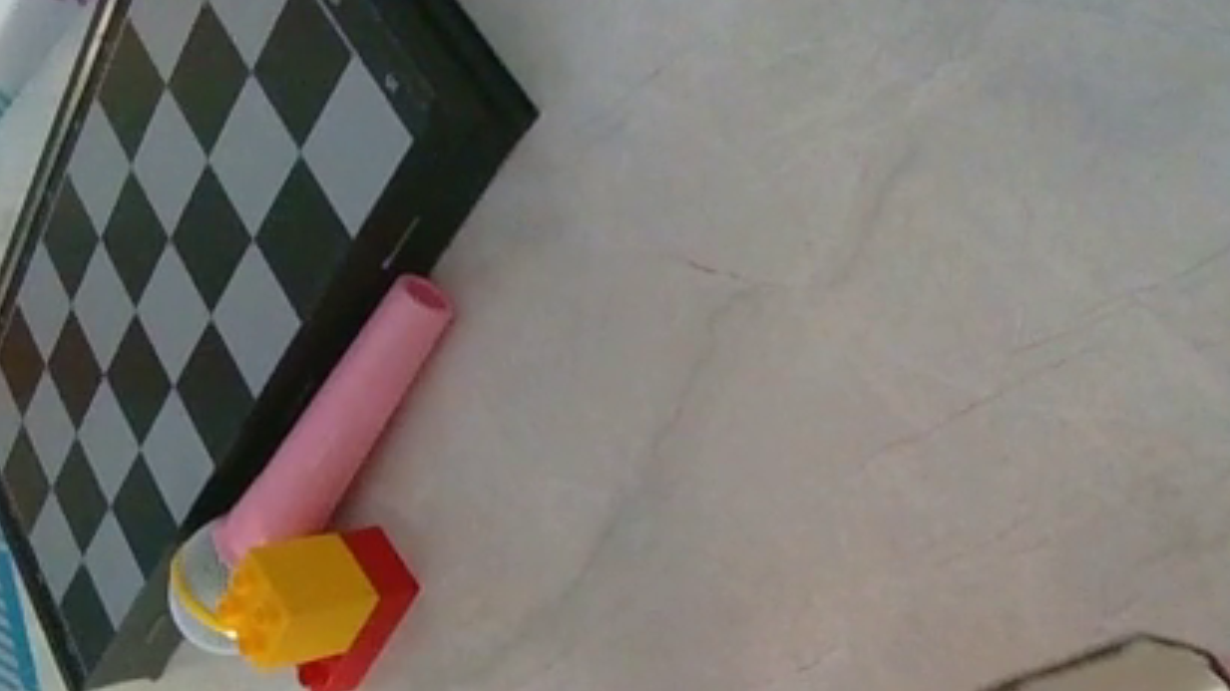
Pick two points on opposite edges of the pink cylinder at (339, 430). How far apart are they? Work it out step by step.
True size ≈ 2.7 cm
Edges: (309, 408), (369, 452)
Apparent size = √((369 − 309)² + (452 − 408)²) = 74 px
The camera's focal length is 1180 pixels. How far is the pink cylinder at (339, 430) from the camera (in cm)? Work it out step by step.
Depth = focal length × true size / apparent size = 1180 × 2.7 / 74 = 43.1 cm
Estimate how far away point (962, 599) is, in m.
0.295
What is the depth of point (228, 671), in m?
0.532
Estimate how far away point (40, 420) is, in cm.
54.0
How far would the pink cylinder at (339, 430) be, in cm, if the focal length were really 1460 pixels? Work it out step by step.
Depth = focal length × true size / apparent size = 1460 × 2.7 / 74 = 53.3 cm
